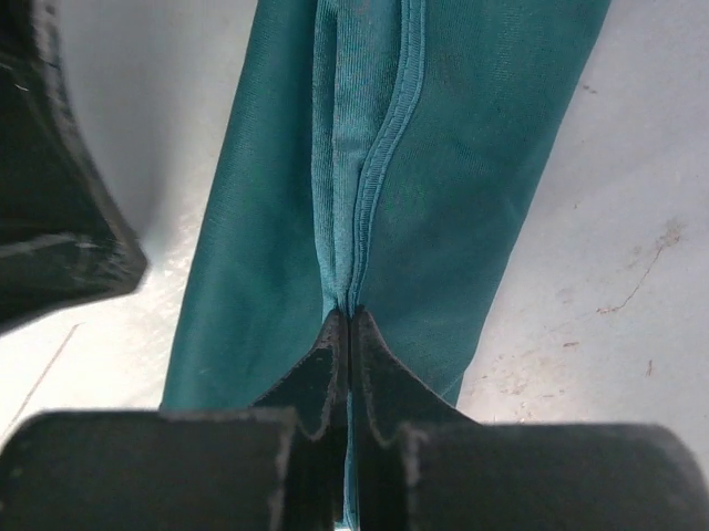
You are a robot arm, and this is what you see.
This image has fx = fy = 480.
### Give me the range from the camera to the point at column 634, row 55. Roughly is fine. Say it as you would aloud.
fourteen centimetres

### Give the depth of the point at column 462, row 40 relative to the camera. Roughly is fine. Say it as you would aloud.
fourteen centimetres

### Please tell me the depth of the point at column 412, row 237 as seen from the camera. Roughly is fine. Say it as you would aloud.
fifteen centimetres

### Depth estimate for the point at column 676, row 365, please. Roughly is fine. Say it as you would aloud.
nineteen centimetres

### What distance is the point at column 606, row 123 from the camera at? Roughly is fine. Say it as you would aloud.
fifteen centimetres

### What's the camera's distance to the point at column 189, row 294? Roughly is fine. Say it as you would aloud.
sixteen centimetres

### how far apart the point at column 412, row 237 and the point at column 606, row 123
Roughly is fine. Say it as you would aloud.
seven centimetres

